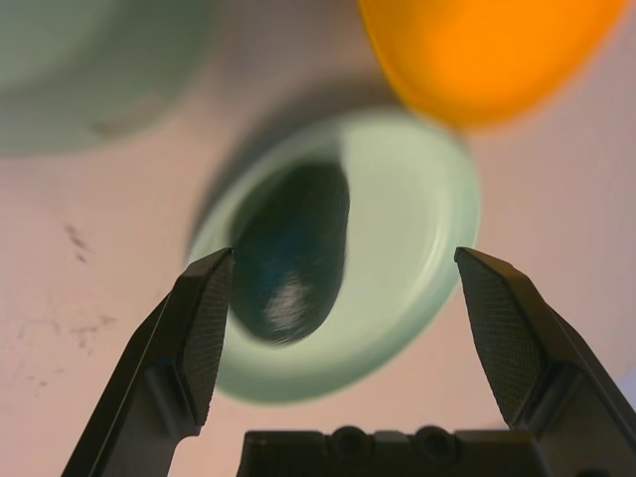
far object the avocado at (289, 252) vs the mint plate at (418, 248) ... mint plate
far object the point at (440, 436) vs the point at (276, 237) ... point at (276, 237)
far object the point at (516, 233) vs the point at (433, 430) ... point at (516, 233)
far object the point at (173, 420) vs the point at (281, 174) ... point at (281, 174)
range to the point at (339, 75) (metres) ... 0.19
